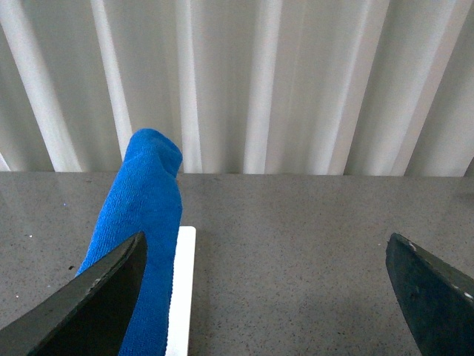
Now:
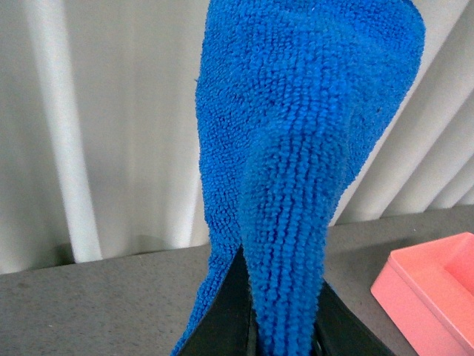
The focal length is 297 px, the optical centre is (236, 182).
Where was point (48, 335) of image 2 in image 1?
[239, 203]
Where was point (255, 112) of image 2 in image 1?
moved
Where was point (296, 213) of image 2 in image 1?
moved
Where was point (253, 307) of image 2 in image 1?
on the gripper
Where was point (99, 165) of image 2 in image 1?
[278, 90]
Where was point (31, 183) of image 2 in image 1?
[232, 107]
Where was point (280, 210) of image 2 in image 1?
moved
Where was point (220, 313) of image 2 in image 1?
on the gripper
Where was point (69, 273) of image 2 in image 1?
[244, 178]
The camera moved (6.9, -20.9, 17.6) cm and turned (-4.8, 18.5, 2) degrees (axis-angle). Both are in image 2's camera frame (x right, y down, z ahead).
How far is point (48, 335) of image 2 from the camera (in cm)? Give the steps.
In image 1: (239, 203)
Lens distortion: small
Without the rotation = (239, 203) rotated by (4.8, -18.5, -2) degrees = (140, 180)
Shift in y = 180 - 335 = -155 px
Pixels from centre = 180 - 182 = -2 px
Depth = (focal length × move down - pixels from centre × move ahead) / shift = (297 × (-20.9) - (-2) × 17.6) / (-155) = (-6207.3 - (-35.2)) / (-155) = -6172.1 / (-155) = 39.8 cm
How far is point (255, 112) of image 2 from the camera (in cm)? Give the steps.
In image 1: it moved, so can't triangulate
Estimated depth ≈ 8.2 cm
